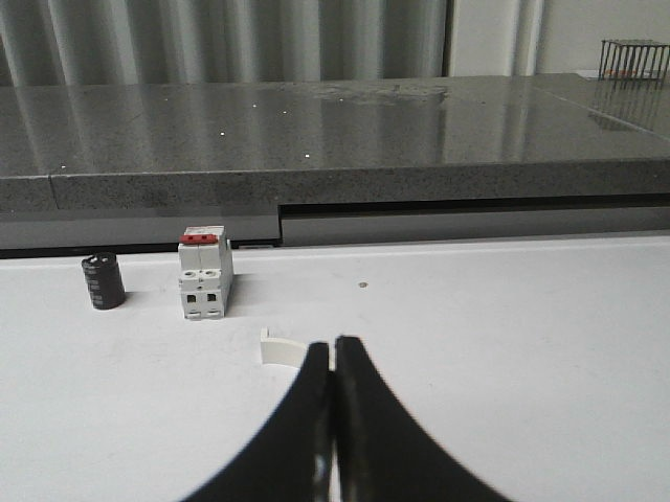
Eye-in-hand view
| far object point (144, 56) vs point (146, 358) | point (144, 56) |
| point (546, 337) observed depth | 437 millimetres |
| measured depth of point (489, 46) | 1056 millimetres |
| point (276, 414) observed depth | 83 millimetres |
| front-most of point (629, 86), point (558, 214) | point (558, 214) |
| point (558, 214) → point (144, 56) length | 844 millimetres |
| line length point (276, 414) to point (546, 337) | 405 millimetres |
